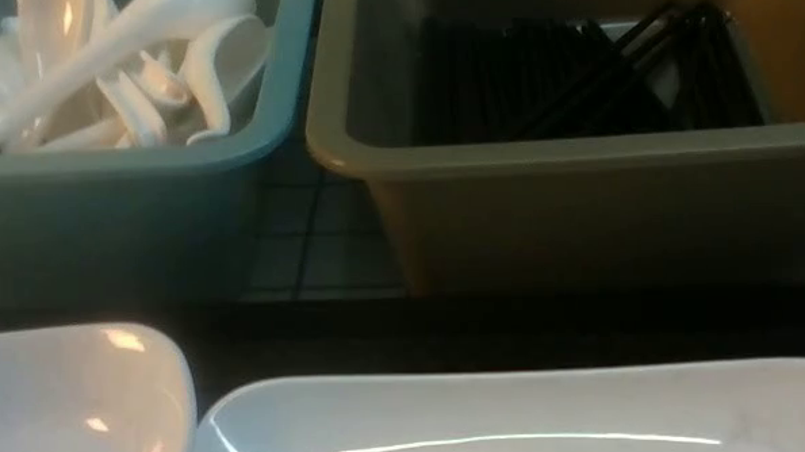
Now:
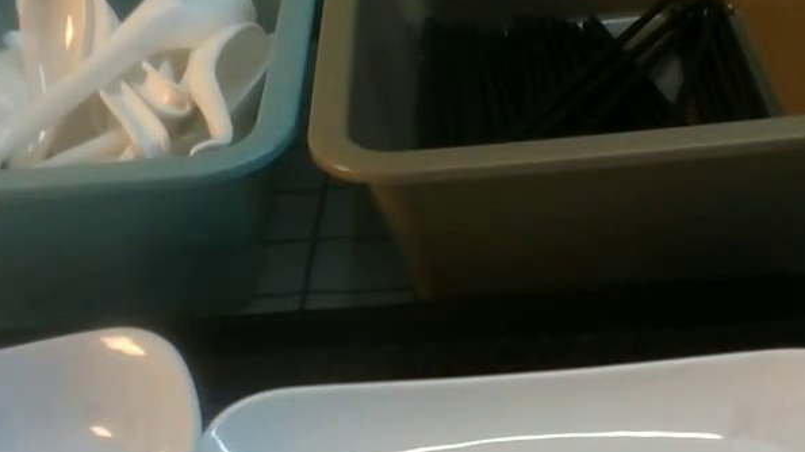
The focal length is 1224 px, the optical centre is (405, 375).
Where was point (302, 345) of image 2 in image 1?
[294, 339]
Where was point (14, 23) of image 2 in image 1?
[12, 8]
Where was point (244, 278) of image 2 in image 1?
[237, 270]
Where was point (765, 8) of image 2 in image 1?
[763, 17]
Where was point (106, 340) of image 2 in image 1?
[101, 333]
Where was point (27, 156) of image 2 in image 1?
[22, 141]
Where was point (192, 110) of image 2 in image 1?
[189, 100]
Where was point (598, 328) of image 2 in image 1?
[590, 330]
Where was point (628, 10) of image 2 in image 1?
[627, 15]
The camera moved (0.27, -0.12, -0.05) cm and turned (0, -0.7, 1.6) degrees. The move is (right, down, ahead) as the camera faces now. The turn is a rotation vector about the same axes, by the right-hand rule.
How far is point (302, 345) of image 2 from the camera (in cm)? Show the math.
In image 1: (294, 339)
Lens distortion: small
Corrected for the turn = (294, 339) rotated by (0, 0.7, -1.6) degrees = (308, 342)
Disparity in x = 308 - 302 = 6 px, too small to triangulate
Depth ~ 49.4 cm
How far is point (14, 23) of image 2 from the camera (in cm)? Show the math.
In image 1: (12, 8)
Lens distortion: small
Corrected for the turn = (12, 8) rotated by (0, 0.7, -1.6) degrees = (18, 20)
Disparity in x = 18 - 14 = 4 px, too small to triangulate
Depth ~ 69.9 cm
